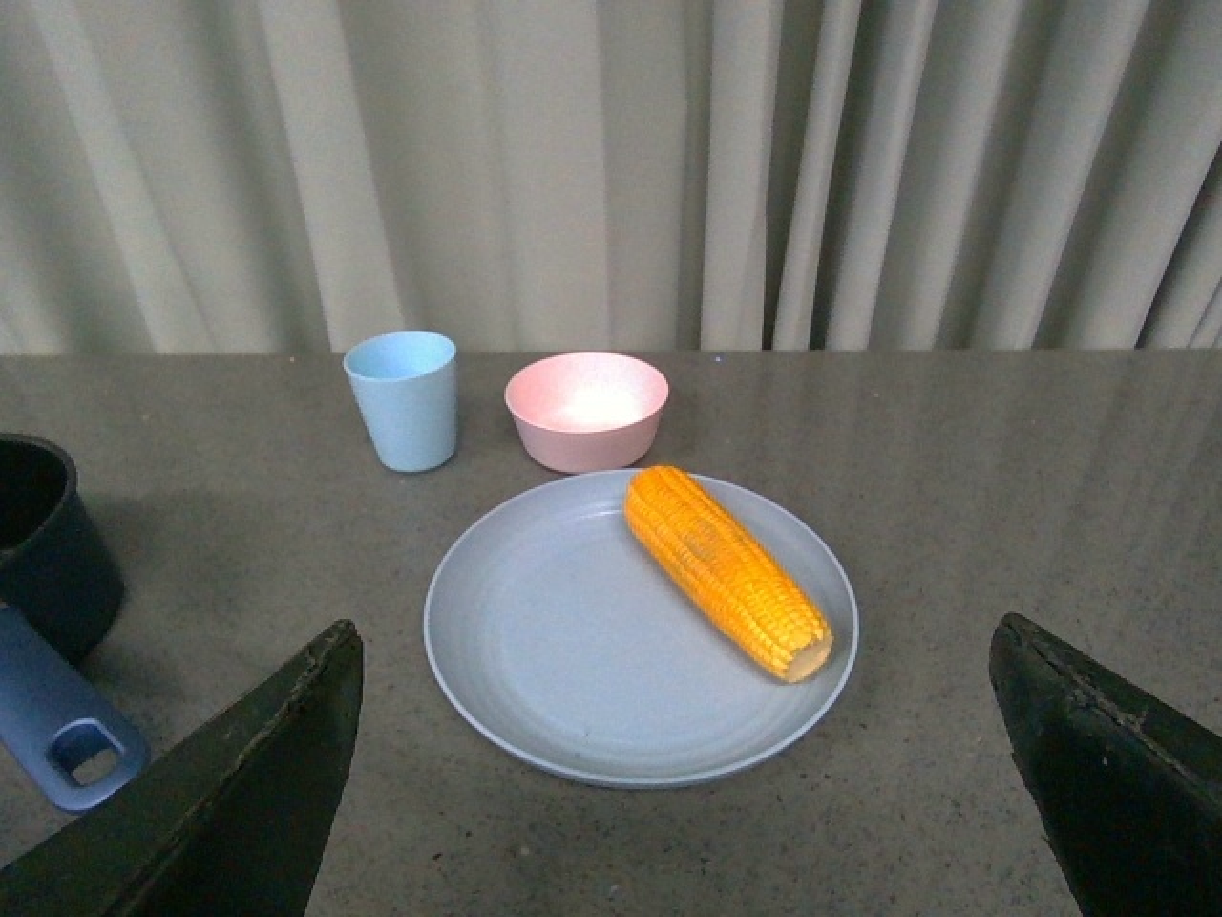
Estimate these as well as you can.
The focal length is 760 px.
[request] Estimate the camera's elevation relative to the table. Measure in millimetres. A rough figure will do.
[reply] It's 309 mm up.
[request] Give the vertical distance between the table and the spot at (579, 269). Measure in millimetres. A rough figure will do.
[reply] It's 86 mm up.
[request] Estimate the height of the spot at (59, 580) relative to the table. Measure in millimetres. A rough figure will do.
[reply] Its height is 50 mm.
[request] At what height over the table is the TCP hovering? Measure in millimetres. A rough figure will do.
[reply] The tips are 235 mm up.
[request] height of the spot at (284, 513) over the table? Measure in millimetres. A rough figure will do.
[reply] Its height is 0 mm.
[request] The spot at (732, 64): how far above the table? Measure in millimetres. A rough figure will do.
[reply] Its height is 251 mm.
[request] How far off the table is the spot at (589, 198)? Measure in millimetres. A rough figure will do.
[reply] Its height is 150 mm.
